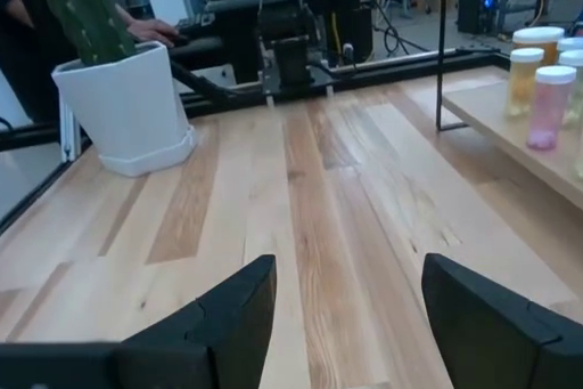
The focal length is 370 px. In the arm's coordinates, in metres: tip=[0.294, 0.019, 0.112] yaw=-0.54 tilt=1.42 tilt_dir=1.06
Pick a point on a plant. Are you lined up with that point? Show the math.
Plant: pixel (130, 108)
Where the gripper would land if lowered vertically: below the image
Error right in the image ≈ -0.239 m
Error up in the image ≈ 0.354 m
Image right, in the arm's axes = (cos(yaw), sin(yaw)) = (cos(-0.54), sin(-0.54)) = (0.858, -0.514)
Image up, in the arm's axes = (-sin(yaw), cos(yaw)) = (0.514, 0.858)
Move = error right × image right + error up × image up = -0.239 × (0.858, -0.514) + 0.354 × (0.514, 0.858) = (-0.023, 0.427) m
Target = tip + move = (0.294, 0.019) + (-0.023, 0.427) = (0.271, 0.446) m
Distance to move = √((-0.023)² + 0.427²) = 0.428 m
Lined up (within 0.02 m)? 0.428 ≥ 0.02, so no
